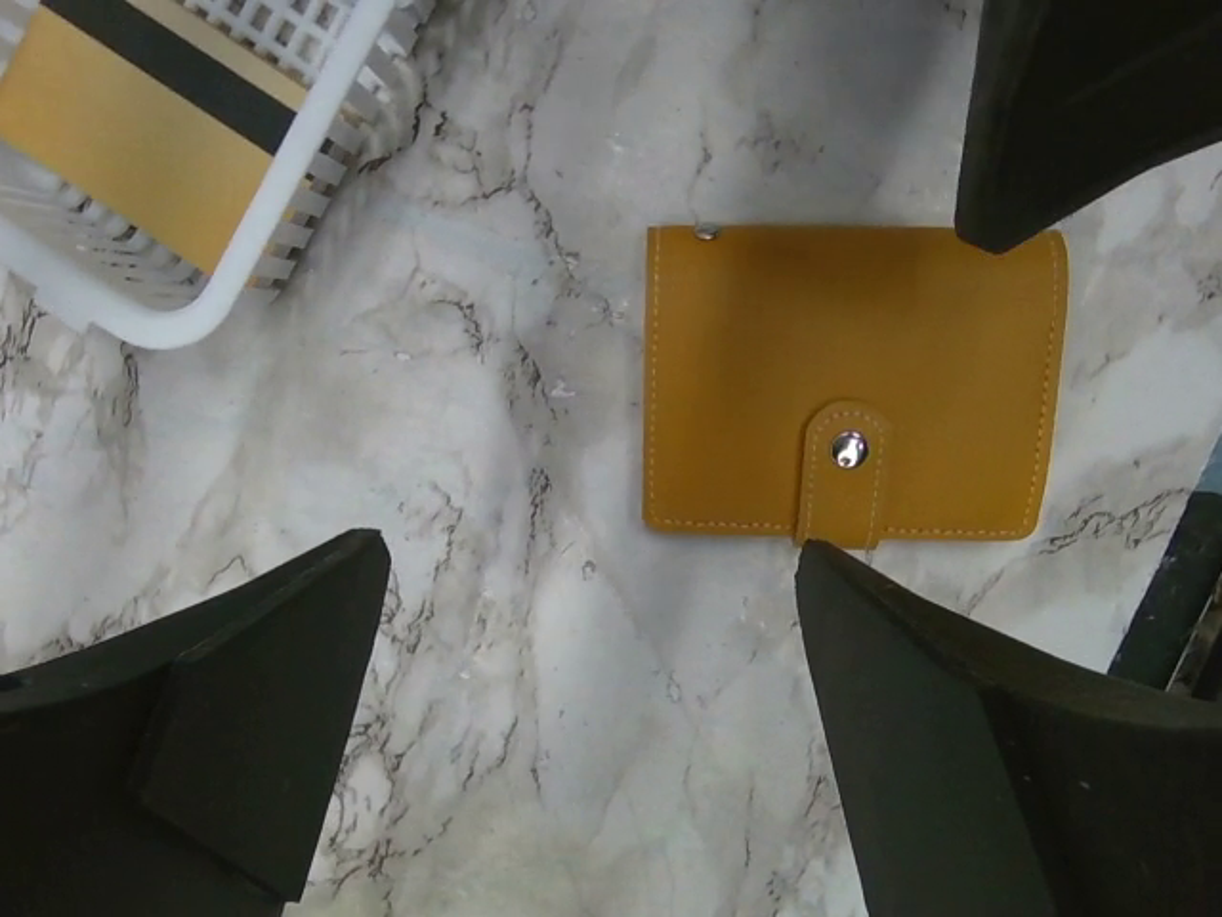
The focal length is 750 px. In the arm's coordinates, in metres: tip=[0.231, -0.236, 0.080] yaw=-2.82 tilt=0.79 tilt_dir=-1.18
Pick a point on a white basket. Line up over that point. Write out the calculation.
White basket: pixel (96, 268)
Going straight down, the gripper lands at: (611, 514)
Gap right in the picture ≈ -0.122 m
Gap up in the picture ≈ 0.065 m
Picture right, in the arm's axes = (cos(yaw), sin(yaw)) = (cos(-2.82), sin(-2.82)) = (-0.949, -0.316)
Picture up, in the arm's axes = (-sin(yaw), cos(yaw)) = (0.316, -0.949)
Move = gap right * picture right + gap up * picture up = -0.122 * (-0.949, -0.316) + 0.065 * (0.316, -0.949) = (0.136, -0.023) m
Goal = tip + move = (0.231, -0.236) + (0.136, -0.023) = (0.367, -0.259) m
Distance to move = sqrt(0.136^2 + (-0.023)^2) = 0.138 m
Already lined up (within 0.02 m)? 0.138 >= 0.02, so no
